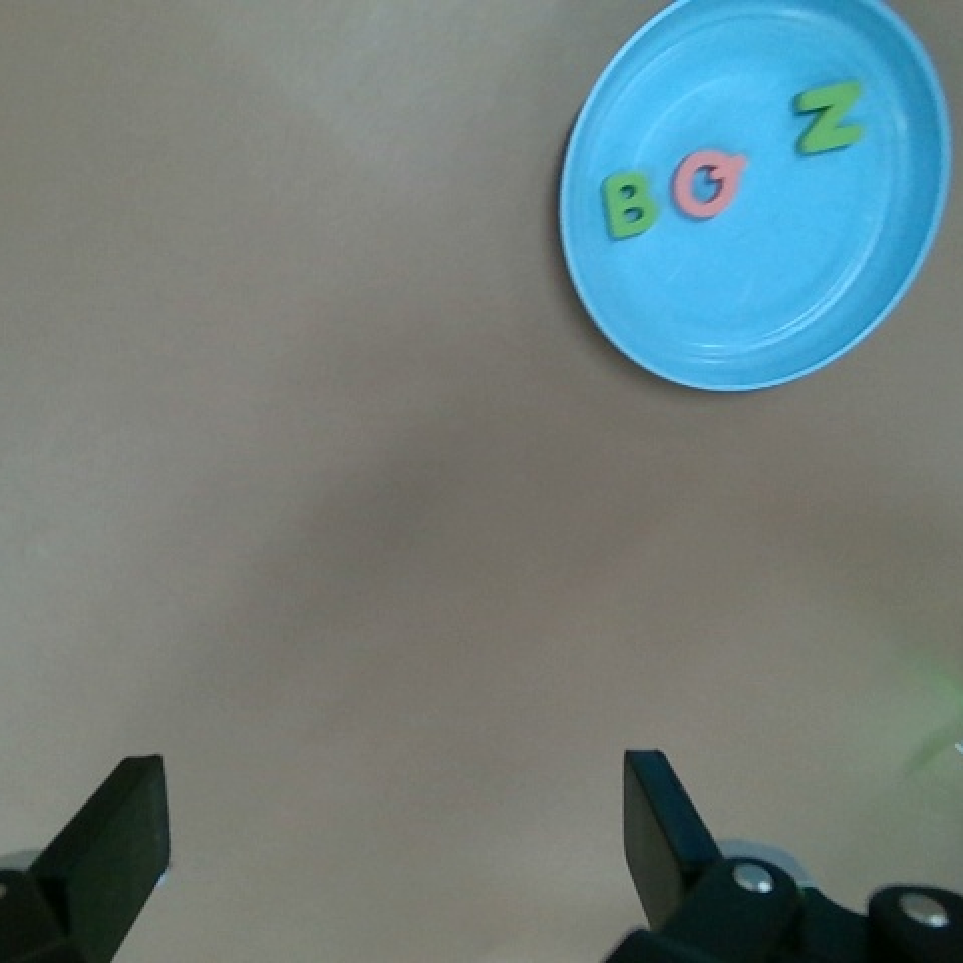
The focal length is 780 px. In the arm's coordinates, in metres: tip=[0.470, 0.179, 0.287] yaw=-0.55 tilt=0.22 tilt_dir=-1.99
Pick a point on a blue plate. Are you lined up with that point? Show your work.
Blue plate: at (733, 279)
Going straight down, the gripper lands at: (405, 419)
Gap right in the image ≈ 0.179 m
Gap up in the image ≈ 0.075 m
Image right, in the arm's axes = (cos(yaw), sin(yaw)) = (cos(-0.55), sin(-0.55)) = (0.853, -0.523)
Image up, in the arm's axes = (-sin(yaw), cos(yaw)) = (0.523, 0.853)
Move = gap right · image right + gap up · image up = 0.179 · (0.853, -0.523) + 0.075 · (0.523, 0.853) = (0.192, -0.030) m
New position = tip + move = (0.470, 0.179) + (0.192, -0.030) = (0.662, 0.149) m
Distance to move = √(0.192² + (-0.030)²) = 0.194 m
Lined up (within 0.02 m)? 0.194 ≥ 0.02, so no
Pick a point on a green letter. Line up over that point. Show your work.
Green letter: at (835, 101)
Going straight down, the gripper lands at: (405, 419)
Gap right in the image ≈ 0.219 m
Gap up in the image ≈ 0.163 m
Image right, in the arm's axes = (cos(yaw), sin(yaw)) = (cos(-0.55), sin(-0.55)) = (0.853, -0.523)
Image up, in the arm's axes = (-sin(yaw), cos(yaw)) = (0.523, 0.853)
Move = gap right · image right + gap up · image up = 0.219 · (0.853, -0.523) + 0.163 · (0.523, 0.853) = (0.272, 0.025) m
New position = tip + move = (0.470, 0.179) + (0.272, 0.025) = (0.742, 0.204) m
Distance to move = √(0.272² + 0.025²) = 0.273 m
Already lined up (within 0.02 m)? 0.273 ≥ 0.02, so no
